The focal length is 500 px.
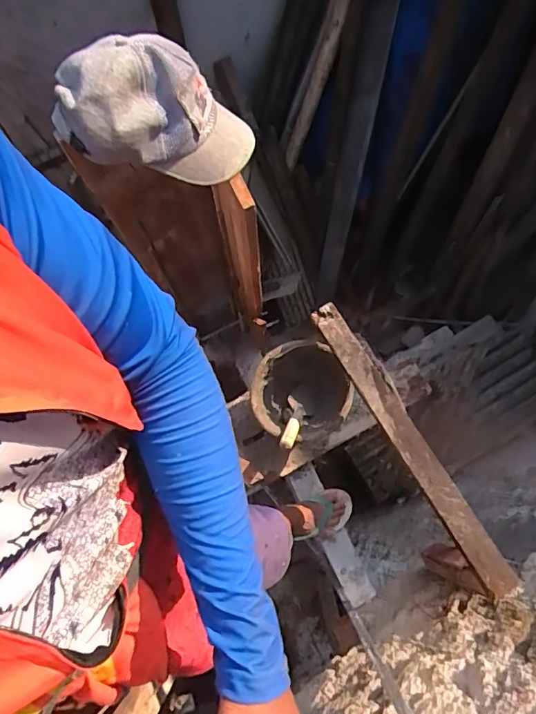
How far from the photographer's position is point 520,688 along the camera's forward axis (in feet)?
2.26

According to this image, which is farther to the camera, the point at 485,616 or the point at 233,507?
the point at 485,616

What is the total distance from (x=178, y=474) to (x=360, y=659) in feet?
2.96

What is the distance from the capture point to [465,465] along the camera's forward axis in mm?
2345

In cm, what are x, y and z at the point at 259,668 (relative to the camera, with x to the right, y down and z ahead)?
(-0.6, 21.6, 34.5)

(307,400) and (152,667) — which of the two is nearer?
(152,667)

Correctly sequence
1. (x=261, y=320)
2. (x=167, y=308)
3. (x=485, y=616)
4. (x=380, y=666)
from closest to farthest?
1. (x=167, y=308)
2. (x=380, y=666)
3. (x=485, y=616)
4. (x=261, y=320)

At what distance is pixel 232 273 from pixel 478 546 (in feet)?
2.39

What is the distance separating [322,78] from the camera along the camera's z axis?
7.140 ft

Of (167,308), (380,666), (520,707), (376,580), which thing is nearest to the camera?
(167,308)

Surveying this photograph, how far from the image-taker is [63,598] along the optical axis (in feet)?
0.99

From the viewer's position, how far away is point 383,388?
1.07 meters

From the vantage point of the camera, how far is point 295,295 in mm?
2913

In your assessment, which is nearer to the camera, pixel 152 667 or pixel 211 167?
pixel 152 667

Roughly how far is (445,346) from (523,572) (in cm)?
187.1

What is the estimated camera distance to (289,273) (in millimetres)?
2829

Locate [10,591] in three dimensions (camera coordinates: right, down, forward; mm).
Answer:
(-131, 119, 253)

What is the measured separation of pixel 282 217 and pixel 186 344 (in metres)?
2.54

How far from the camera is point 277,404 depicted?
132.2 centimetres

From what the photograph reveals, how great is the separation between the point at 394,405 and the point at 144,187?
0.66 metres

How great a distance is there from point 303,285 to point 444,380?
0.95 metres

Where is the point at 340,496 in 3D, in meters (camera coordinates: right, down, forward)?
(0.197, 0.380, 1.355)

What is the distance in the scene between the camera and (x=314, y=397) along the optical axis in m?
1.30
